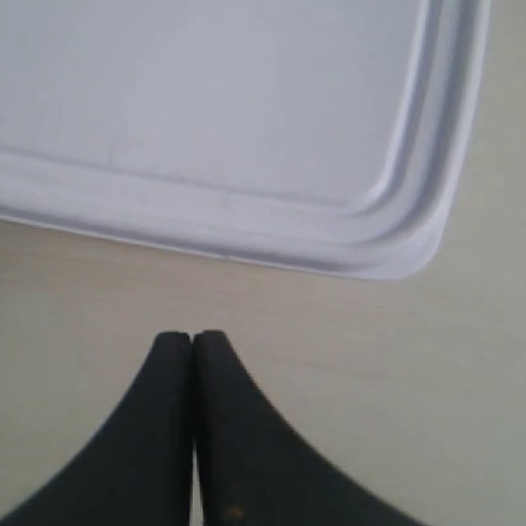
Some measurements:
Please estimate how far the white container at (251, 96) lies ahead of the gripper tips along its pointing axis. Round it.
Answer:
~0.06 m
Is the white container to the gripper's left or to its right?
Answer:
Right
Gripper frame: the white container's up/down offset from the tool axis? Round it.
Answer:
0.04 m up
